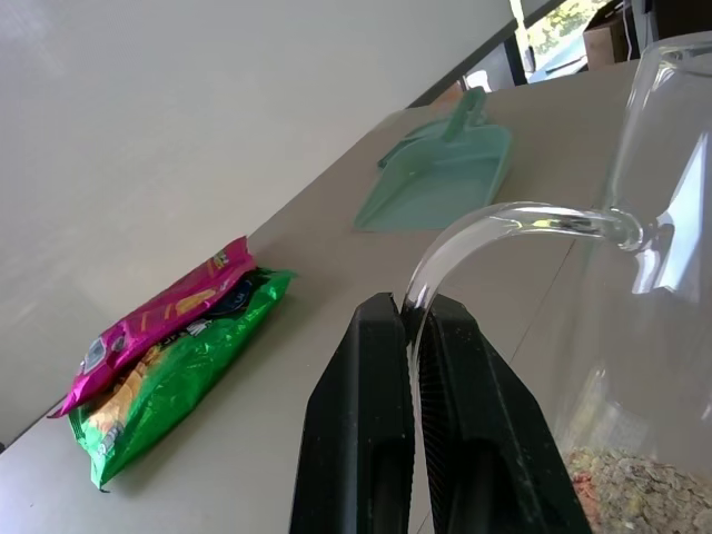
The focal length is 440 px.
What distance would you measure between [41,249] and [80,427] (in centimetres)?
27.2

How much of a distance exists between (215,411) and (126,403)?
6.7 centimetres

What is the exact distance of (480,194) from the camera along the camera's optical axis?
0.37m

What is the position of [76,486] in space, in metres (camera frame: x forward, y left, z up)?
(0.310, 0.200, -0.154)

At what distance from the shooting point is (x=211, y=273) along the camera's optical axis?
433mm

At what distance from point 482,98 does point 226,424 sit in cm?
41.8

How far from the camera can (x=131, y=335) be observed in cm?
37.4

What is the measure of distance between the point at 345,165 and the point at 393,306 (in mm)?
534

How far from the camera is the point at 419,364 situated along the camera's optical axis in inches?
3.21

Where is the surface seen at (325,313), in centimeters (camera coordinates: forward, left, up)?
(34.7, 2.4, -3.3)

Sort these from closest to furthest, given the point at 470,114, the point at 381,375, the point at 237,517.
the point at 381,375, the point at 237,517, the point at 470,114

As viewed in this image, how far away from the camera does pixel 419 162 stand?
44.9 centimetres

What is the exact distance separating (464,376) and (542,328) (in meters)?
0.18

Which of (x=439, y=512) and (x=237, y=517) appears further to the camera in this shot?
(x=237, y=517)

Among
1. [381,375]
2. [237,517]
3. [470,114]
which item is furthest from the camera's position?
[470,114]

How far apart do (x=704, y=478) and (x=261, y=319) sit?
11.18 inches

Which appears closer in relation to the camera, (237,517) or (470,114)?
(237,517)

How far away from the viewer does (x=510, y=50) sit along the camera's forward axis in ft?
3.67

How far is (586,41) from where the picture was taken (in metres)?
1.15

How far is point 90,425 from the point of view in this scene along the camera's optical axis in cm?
32.6

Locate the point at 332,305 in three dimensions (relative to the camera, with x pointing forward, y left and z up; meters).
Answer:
(0.351, 0.019, -0.027)

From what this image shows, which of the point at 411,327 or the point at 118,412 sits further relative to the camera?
the point at 118,412

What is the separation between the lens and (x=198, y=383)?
32.4 cm
